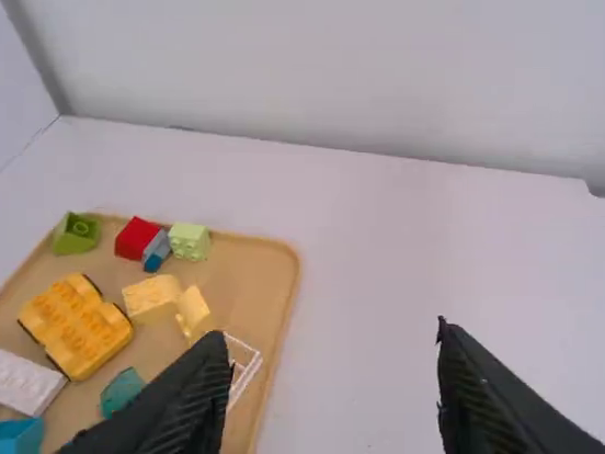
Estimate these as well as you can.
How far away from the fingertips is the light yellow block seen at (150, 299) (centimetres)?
approx 32.1 centimetres
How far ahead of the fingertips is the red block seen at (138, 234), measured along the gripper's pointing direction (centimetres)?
Approximately 29.0 centimetres.
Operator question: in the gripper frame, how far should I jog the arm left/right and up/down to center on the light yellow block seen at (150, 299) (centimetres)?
The gripper should go 15.7 centimetres to the left and 17.2 centimetres down.
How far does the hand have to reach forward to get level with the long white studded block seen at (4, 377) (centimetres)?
16.2 centimetres.
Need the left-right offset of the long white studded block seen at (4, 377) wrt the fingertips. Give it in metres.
About 0.253 metres to the left.
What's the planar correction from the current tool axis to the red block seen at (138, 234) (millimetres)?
Aligning the claw with the red block seen at (138, 234) in the gripper frame takes 191 millimetres to the left and 147 millimetres down.
